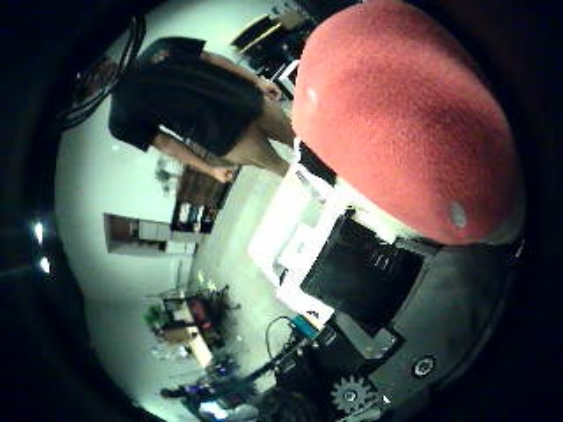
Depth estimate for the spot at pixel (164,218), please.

approximately 183.9 cm

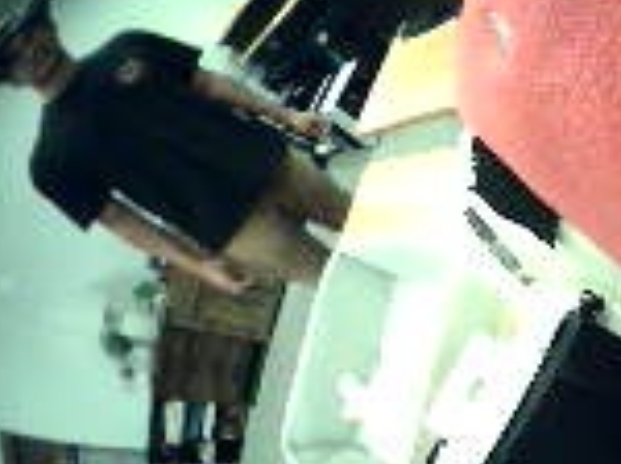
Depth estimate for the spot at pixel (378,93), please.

approximately 78.7 cm

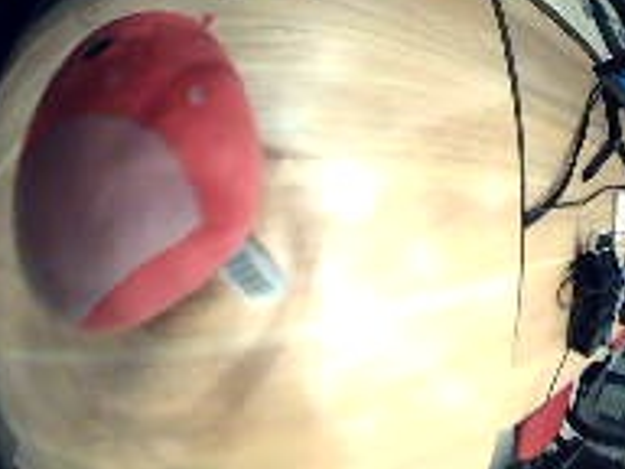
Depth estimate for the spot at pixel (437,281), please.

approximately 15.8 cm

